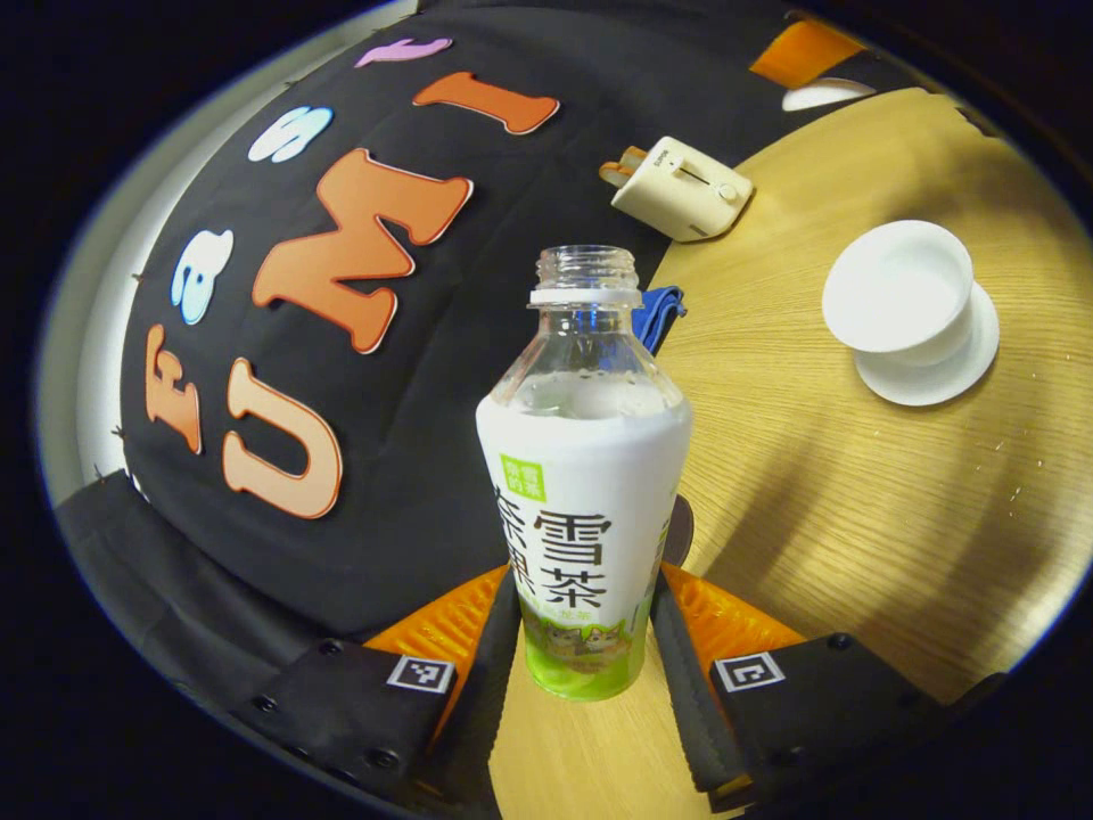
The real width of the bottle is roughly 2 inches.
